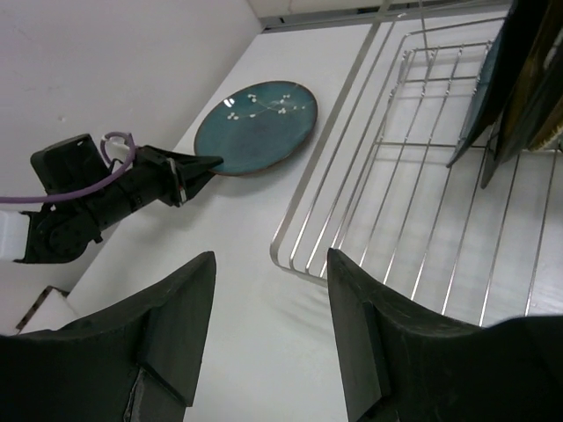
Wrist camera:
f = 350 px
Question: what's the real distance the surface at (155, 215) to the surface at (158, 231)
Options: 0.044 metres | 0.021 metres | 0.010 metres
Answer: 0.044 metres

Question: The surface at (26, 186) or the surface at (136, 129), farther from camera?
Options: the surface at (136, 129) | the surface at (26, 186)
Answer: the surface at (136, 129)

Question: So how far away from us is the surface at (155, 215) in this picture?
Options: 0.636 metres | 0.976 metres
Answer: 0.636 metres

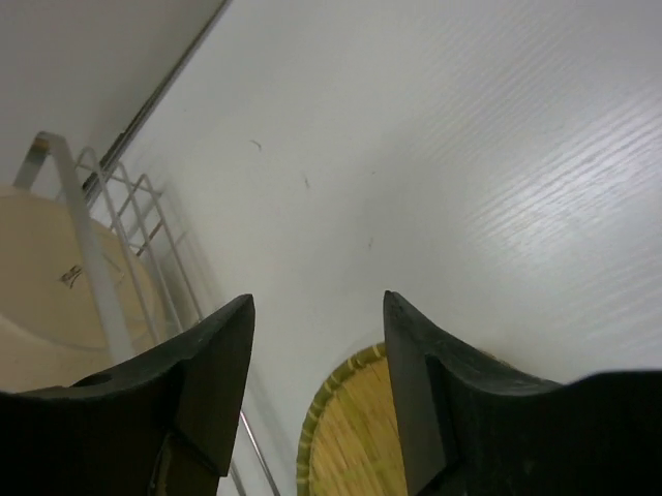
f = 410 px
Question: what's the real distance the surface at (637, 73) to the surface at (333, 227)
Options: 0.114 metres | 0.187 metres
Answer: 0.187 metres

Question: The surface at (331, 146) or the surface at (637, 73), farther from camera?
Options: the surface at (637, 73) | the surface at (331, 146)
Answer: the surface at (331, 146)

Question: So how far away from us is the surface at (348, 447) in this picture?
Options: 0.358 metres | 0.503 metres | 0.255 metres | 0.706 metres
Answer: 0.255 metres

